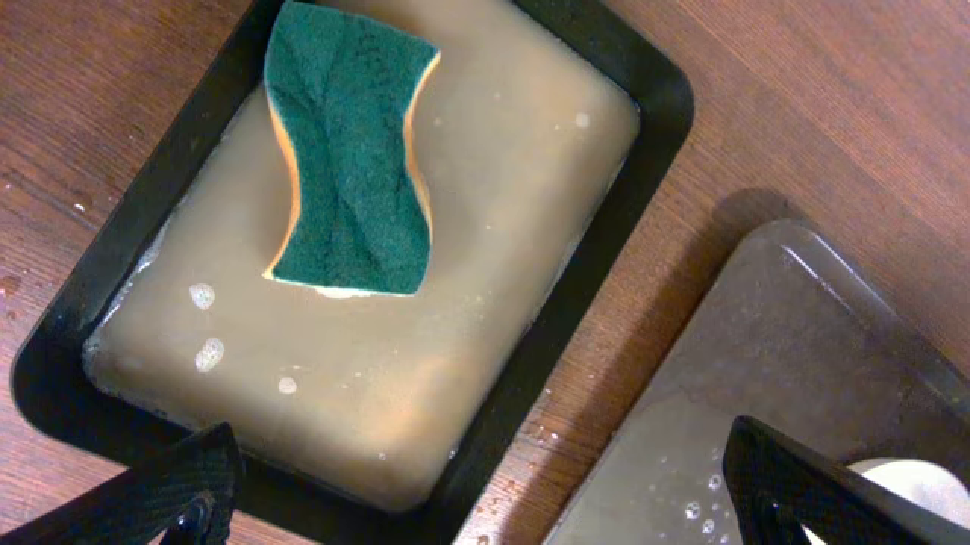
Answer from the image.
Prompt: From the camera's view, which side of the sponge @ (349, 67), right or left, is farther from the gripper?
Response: left

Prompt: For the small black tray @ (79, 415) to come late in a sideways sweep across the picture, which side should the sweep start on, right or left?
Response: right

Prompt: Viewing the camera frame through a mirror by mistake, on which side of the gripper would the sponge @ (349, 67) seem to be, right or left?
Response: right

